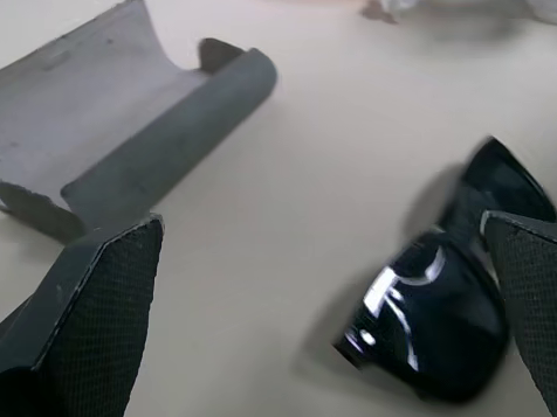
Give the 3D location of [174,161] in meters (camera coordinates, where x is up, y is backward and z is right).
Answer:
(0.023, -0.225, -0.050)

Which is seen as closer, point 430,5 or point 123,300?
point 123,300

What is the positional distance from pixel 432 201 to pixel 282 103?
0.364ft

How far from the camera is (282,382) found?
0.513ft

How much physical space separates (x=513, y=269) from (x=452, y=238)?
9.7cm

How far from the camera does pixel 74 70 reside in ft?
0.883

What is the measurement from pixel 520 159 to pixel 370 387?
149mm

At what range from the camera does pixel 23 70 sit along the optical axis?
24.4 cm

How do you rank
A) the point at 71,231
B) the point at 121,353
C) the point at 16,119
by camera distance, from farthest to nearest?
the point at 16,119 > the point at 71,231 > the point at 121,353

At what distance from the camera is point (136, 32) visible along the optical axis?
0.295 metres

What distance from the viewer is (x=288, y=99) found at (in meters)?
0.281

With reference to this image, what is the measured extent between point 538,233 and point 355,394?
0.305 feet

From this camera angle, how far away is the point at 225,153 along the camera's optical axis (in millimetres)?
247

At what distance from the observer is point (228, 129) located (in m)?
0.258

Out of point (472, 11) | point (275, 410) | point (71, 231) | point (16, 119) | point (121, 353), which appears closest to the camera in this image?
point (121, 353)

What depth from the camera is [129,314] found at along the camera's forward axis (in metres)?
0.082

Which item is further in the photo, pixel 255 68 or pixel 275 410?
pixel 255 68

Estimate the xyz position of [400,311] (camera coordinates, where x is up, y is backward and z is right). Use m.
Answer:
(-0.034, -0.156, 0.041)

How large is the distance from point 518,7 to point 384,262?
0.295m

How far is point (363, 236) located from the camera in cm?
20.3

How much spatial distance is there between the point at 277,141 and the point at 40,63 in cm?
13.7

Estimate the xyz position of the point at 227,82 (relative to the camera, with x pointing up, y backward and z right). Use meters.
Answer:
(0.069, -0.249, -0.027)

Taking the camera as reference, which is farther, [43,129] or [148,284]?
[43,129]
